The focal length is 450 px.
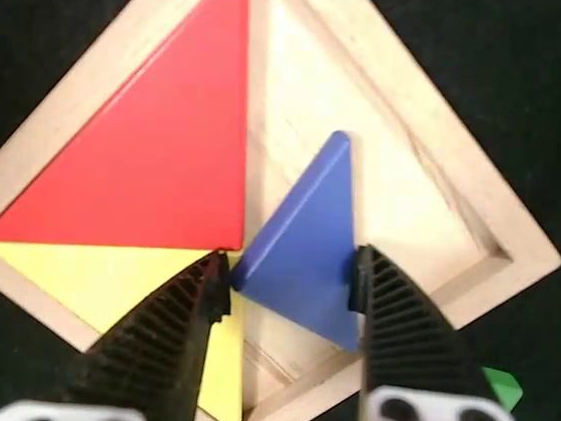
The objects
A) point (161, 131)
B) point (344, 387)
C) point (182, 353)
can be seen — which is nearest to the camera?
point (182, 353)

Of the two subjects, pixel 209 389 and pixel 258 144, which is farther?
pixel 209 389

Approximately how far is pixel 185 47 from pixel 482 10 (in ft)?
0.227

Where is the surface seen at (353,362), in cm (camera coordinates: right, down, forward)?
(2.2, 4.7, 14.2)

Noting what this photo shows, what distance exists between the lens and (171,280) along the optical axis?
4.31 inches

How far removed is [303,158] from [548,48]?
0.211ft

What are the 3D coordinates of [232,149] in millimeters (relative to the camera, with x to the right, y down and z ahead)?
(-12, -15, 114)

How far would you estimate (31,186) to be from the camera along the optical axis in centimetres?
11.5

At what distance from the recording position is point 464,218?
5.03 inches

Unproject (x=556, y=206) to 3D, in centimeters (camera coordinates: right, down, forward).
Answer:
(7.6, -0.1, 12.9)

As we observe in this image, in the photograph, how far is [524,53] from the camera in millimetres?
112

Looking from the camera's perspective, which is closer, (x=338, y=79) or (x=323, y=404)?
(x=338, y=79)

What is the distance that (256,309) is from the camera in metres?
0.139

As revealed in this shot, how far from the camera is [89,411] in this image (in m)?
0.074

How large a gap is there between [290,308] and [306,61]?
6.9cm

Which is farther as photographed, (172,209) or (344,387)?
(344,387)

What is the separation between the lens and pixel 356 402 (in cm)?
15.7

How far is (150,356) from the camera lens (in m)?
0.088

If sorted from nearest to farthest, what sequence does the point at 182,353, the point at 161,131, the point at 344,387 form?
the point at 182,353 → the point at 161,131 → the point at 344,387

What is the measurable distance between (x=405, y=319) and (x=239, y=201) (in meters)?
0.050

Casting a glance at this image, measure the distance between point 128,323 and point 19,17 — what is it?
7.4 centimetres

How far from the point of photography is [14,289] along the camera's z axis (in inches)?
5.01

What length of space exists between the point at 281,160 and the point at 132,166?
38 millimetres
